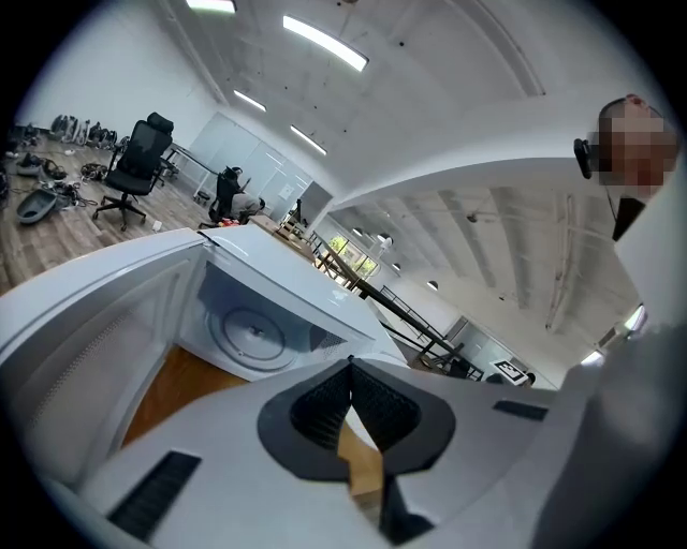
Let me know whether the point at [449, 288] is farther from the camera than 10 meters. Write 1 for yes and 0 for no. 0
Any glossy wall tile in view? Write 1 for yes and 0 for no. 0
